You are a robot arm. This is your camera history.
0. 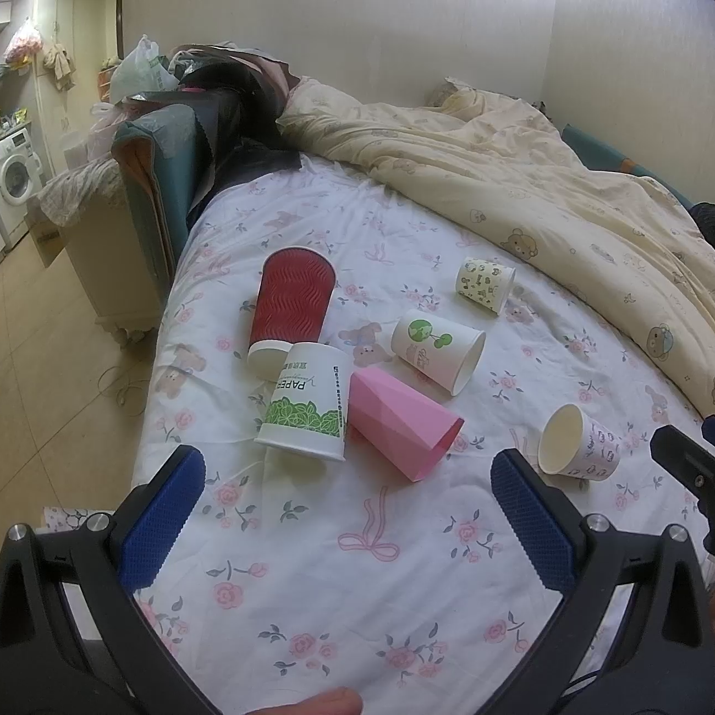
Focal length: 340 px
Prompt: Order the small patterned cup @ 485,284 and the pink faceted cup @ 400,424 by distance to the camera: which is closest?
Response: The pink faceted cup

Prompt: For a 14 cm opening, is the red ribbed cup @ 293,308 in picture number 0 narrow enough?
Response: Yes

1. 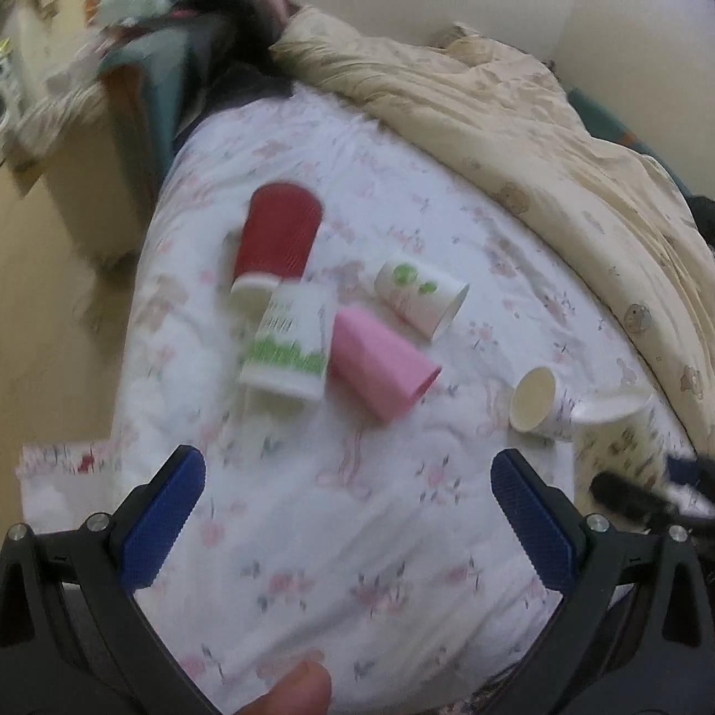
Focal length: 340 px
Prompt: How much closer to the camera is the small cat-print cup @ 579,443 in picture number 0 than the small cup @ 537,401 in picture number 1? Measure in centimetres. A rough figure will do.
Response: 6 cm

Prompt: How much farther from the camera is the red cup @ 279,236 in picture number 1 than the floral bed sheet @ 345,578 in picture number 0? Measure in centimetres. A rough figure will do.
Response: 9 cm

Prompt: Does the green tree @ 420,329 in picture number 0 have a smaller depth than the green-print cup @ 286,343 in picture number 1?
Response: No

